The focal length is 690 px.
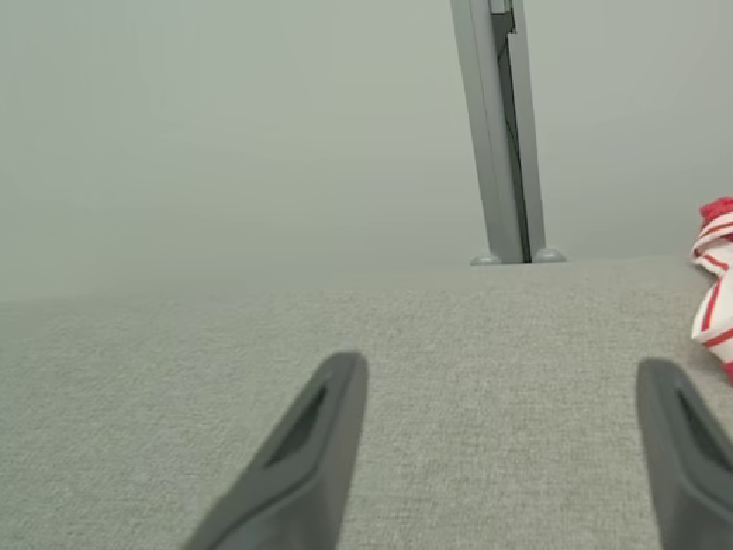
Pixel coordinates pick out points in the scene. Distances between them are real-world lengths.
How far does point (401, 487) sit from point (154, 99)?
0.666m

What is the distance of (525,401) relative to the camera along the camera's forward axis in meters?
0.300

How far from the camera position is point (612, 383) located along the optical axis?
29.8cm

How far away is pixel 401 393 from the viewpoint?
0.328 metres

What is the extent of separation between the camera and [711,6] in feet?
1.965

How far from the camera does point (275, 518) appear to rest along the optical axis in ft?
0.251

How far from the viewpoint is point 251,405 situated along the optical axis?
344mm

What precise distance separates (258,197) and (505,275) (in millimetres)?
449

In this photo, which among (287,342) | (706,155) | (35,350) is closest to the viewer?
(287,342)

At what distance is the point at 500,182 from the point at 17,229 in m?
0.626

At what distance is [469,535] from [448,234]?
56.8 centimetres

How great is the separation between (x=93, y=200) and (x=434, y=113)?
443 millimetres

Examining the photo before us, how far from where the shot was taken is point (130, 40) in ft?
2.648

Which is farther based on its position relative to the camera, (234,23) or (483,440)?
(234,23)

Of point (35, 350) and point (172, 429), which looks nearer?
point (172, 429)

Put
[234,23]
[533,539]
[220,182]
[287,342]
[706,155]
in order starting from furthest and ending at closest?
[220,182], [234,23], [706,155], [287,342], [533,539]

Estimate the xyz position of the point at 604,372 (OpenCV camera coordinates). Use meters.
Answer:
(0.110, 0.044, 0.308)

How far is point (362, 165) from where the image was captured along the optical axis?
2.562 feet

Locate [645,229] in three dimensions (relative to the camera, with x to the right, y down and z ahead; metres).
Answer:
(0.297, -0.052, 0.712)

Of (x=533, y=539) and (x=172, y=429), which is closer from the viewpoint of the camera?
(x=533, y=539)

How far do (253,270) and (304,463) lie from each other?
0.818 m

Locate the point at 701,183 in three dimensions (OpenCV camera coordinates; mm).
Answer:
(340, -97, 668)

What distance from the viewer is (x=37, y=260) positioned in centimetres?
99.6
